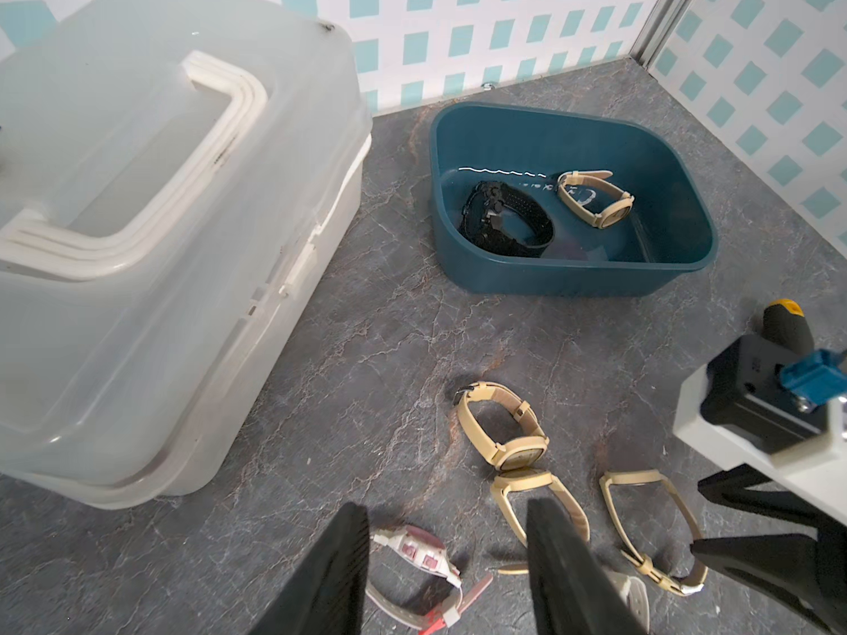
If someone who confuses left with right were asked to point at the object on the left here, which would they point at, the chunky black watch located at (x=495, y=198) or the white handle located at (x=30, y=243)?
=> The chunky black watch
If the white handle and the chunky black watch located at (x=495, y=198) exchange spots in this image, where does the chunky black watch located at (x=495, y=198) sit relative to the white handle, right or left?
=> Left
Scanning this photo from bottom to top, which do you reach first, the chunky black watch located at (x=495, y=198) or the slim beige watch located at (x=517, y=453)?
=> The slim beige watch
If two balls were rolled at equal speed straight from the camera, one to the white handle and one to the chunky black watch located at (x=495, y=198), which object would be hit first, the white handle or the chunky black watch located at (x=495, y=198)?
=> The white handle
With +z pointing forward from the camera, does the white handle have the lesser z coordinate compared with the slim beige watch located at (x=517, y=453)?
=> Yes
